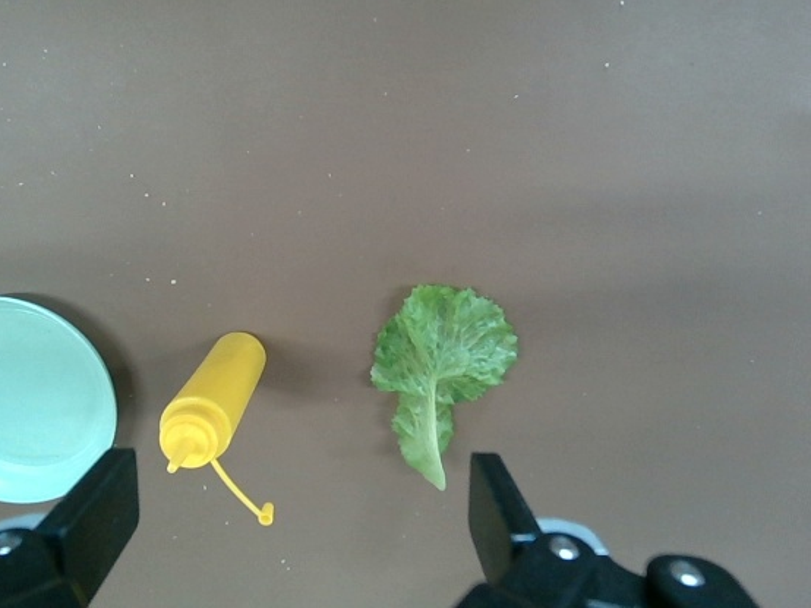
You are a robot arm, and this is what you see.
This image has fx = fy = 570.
Which direction, left or right, must x grow across the image so that the green lettuce leaf at (448, 347) gets a smaller x than the yellow squeeze bottle at (201, 418)?
(a) left (b) right
a
To bring the yellow squeeze bottle at (201, 418) within the gripper's grasp, should the gripper travel toward the camera image's right side?
(a) no (b) yes
a
